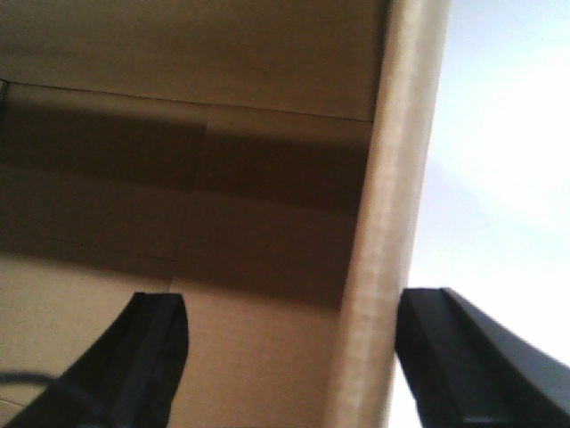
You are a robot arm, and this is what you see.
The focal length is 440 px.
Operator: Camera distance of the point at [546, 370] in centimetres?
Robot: roughly 7.6 centimeters
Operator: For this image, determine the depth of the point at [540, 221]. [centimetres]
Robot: roughly 32.0 centimeters
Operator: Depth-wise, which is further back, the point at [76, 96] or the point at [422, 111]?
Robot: the point at [76, 96]
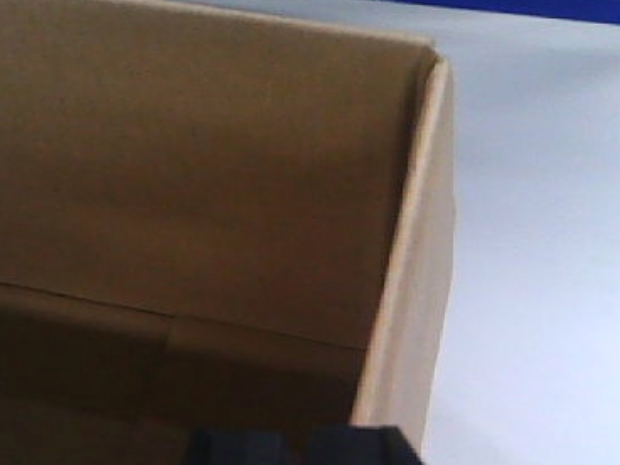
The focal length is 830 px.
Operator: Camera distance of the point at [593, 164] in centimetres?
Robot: roughly 60.5 centimeters
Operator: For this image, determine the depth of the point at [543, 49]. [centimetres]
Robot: roughly 67.0 centimeters
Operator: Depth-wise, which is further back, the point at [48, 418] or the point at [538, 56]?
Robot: the point at [538, 56]
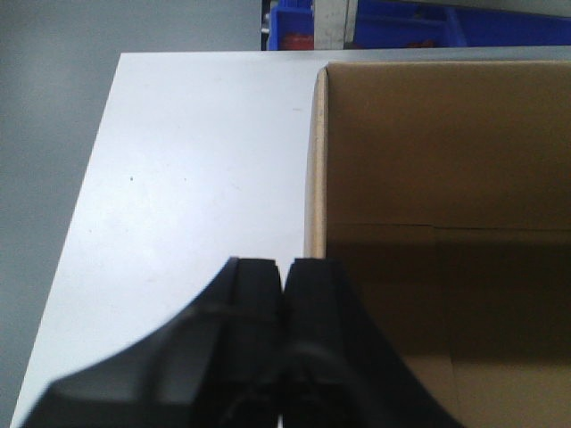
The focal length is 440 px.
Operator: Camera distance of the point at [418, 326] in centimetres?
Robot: roughly 43.4 centimeters
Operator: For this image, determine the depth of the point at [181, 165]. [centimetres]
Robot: roughly 59.4 centimeters
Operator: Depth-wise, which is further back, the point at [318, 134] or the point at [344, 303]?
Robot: the point at [318, 134]
